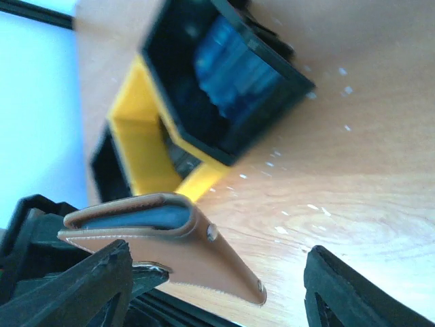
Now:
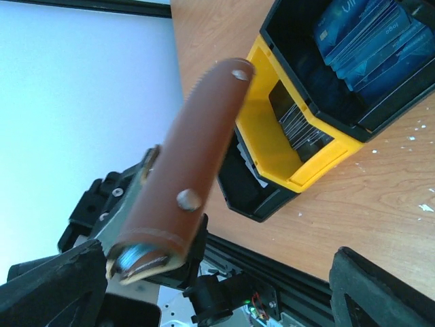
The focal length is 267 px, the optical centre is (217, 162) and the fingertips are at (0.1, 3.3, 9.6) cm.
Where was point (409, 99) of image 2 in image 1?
[260, 127]
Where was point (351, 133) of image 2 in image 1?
[215, 156]
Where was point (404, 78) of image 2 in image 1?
[256, 107]
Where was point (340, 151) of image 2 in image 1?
[209, 174]
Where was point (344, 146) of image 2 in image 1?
[213, 168]
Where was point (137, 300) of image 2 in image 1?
out of view
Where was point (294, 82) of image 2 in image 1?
[166, 103]
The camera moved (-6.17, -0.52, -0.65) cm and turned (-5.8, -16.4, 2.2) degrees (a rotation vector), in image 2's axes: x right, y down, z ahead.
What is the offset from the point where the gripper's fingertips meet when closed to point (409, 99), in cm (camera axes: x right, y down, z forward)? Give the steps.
In image 1: (260, 127)
Lens distortion: small
Without the rotation = (260, 127) rotated by (5.8, 16.4, -2.2) degrees = (344, 91)
Disparity in x = 344 - 409 = -65 px
Pixels from centre = 344 - 217 = 127 px
Depth = (focal length · move right - pixels from centre · move ahead) / disparity = (267 · (-6.17) - 127 · (-0.65)) / (-65) = (-1647.39 - (-82.55)) / (-65) = -1564.84 / (-65) = 24.1 cm
Right of the camera ≈ 17.6 cm
Down from the camera ≈ -5.7 cm
From the fingertips = (right, down, depth) - fingertips = (17.6, -5.7, 24.1) - (0.1, 3.3, 9.6) = (17.5, -9.0, 14.5) cm
Would the fingertips close on that exact spot? no
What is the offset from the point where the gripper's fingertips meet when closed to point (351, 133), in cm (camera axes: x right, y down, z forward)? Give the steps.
In image 1: (215, 156)
Lens distortion: small
Without the rotation = (215, 156) rotated by (5.8, 16.4, -2.2) degrees = (293, 126)
Disparity in x = 293 - 351 = -58 px
Pixels from centre = 293 - 217 = 76 px
Depth = (focal length · move right - pixels from centre · move ahead) / disparity = (267 · (-6.17) - 76 · (-0.65)) / (-58) = (-1647.39 - (-49.4)) / (-58) = -1597.99 / (-58) = 27.6 cm
Right of the camera = (x - centre x) · depth / focal length = (351 - 217) · 27.6 / 267 = 13.9 cm
Down from the camera = (y - centre y) · depth / focal length = (133 - 162) · 27.6 / 267 = -3.0 cm
From the fingertips = (right, down, depth) - fingertips = (13.9, -3.0, 27.6) - (0.1, 3.3, 9.6) = (13.8, -6.3, 18.0) cm
Would the fingertips close on that exact spot? no
